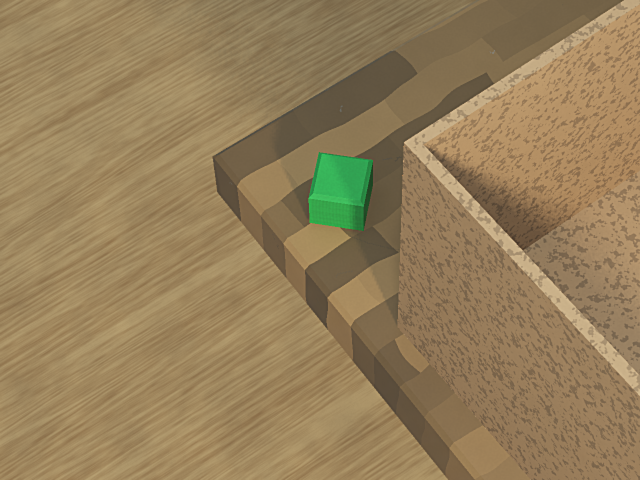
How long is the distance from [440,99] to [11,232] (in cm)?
103.8

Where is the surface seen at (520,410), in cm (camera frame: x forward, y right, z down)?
(58.4, 6.5, 5.5)

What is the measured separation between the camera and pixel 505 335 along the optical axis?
1.830ft

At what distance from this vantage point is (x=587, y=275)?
0.649 metres

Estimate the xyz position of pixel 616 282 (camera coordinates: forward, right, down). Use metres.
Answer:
(0.648, 0.107, 0.015)

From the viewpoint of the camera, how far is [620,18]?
56.3 cm

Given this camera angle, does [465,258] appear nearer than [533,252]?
Yes

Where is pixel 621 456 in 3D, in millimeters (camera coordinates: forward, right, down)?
(532, 89, 64)

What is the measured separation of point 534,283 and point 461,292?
57mm

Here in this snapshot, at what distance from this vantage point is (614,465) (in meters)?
0.541

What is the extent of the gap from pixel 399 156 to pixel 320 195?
0.046 m

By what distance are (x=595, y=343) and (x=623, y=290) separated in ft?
0.476

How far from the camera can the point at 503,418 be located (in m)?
0.602

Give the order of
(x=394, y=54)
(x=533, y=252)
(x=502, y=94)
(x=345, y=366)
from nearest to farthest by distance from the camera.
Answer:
(x=502, y=94) < (x=533, y=252) < (x=394, y=54) < (x=345, y=366)

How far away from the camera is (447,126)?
54.3 centimetres

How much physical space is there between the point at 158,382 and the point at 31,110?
32.4cm

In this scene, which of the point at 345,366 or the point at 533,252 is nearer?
the point at 533,252

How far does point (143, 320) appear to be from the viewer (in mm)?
1625

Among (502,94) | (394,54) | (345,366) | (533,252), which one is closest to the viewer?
(502,94)

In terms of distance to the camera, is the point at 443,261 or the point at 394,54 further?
the point at 394,54

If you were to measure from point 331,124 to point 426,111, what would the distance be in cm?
3.7

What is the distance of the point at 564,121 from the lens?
0.594m

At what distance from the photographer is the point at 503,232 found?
52.4 cm
